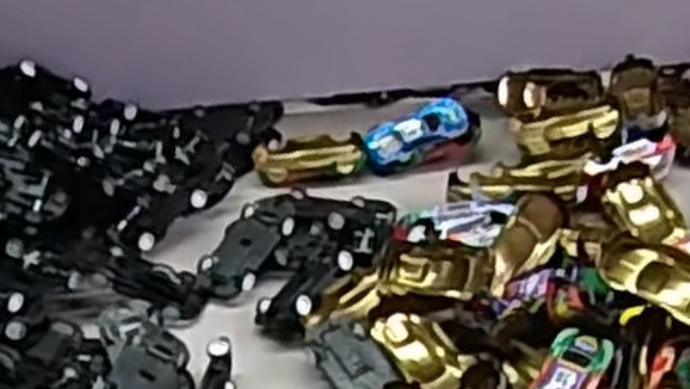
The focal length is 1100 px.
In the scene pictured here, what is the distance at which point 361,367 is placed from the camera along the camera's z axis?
505 millimetres

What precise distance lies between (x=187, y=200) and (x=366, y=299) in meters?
0.122

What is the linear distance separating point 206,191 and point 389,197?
0.331 ft

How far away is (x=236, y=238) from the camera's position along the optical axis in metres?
0.584

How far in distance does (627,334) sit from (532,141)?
0.179 metres

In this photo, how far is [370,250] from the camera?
0.574m

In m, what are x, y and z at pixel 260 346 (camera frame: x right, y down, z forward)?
(-0.042, 0.075, 0.542)

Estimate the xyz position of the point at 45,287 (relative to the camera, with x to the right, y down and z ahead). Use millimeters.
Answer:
(-144, 45, 536)

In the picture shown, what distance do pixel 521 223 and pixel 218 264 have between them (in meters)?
0.157

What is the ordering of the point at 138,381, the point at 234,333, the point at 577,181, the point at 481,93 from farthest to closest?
1. the point at 481,93
2. the point at 577,181
3. the point at 234,333
4. the point at 138,381

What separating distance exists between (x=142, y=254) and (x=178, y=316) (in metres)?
0.043

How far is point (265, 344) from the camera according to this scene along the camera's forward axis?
1.782 ft

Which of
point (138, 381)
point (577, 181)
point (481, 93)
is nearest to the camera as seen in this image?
point (138, 381)

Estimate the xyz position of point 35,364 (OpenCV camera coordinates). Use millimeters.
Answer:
(-138, 76, 496)

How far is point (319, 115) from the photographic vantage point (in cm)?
70.1

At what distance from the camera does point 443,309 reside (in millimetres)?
545

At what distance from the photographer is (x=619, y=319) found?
1.616 feet

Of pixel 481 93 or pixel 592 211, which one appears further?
pixel 481 93

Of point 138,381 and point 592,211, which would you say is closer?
point 138,381

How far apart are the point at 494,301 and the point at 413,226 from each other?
0.080 metres

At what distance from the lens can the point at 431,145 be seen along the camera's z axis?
0.641 m

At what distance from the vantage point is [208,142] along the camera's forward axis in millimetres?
650

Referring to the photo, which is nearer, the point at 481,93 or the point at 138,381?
the point at 138,381
